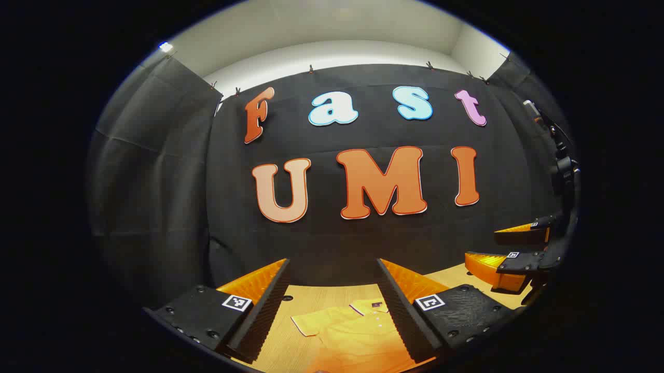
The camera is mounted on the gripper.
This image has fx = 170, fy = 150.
Need the closer of the black cloth wall at (x=336, y=238) and the spot at pixel (x=303, y=70) to the camera. Reply in plain English.
Of the spot at pixel (x=303, y=70) and the black cloth wall at (x=336, y=238), the one nearer the lens is the black cloth wall at (x=336, y=238).
From this vantage point, how far off is the spot at pixel (x=225, y=262)? Report lengths in meters. Reply in plain English.
Judging by eye, the spot at pixel (x=225, y=262) is 0.70 m from the camera.
How far back from the lens is the spot at pixel (x=227, y=138)? Report lengths in meters. Reply in plain English.
The spot at pixel (x=227, y=138) sits 0.78 m from the camera.
How far into the scene is the spot at pixel (x=445, y=142), counting from the camera? Report lengths in meters. Reply in plain English.
In this image, the depth of the spot at pixel (x=445, y=142) is roughly 0.63 m.
The spot at pixel (x=319, y=73) — depth? Report lengths in meters. Reply in plain English.
Seen from the camera, the spot at pixel (x=319, y=73) lies at a depth of 0.74 m.
Please report the distance between the lens and the spot at pixel (x=287, y=96). Report lengths in meters. Reply in plain English.
In this image, the depth of the spot at pixel (x=287, y=96) is roughly 0.76 m.
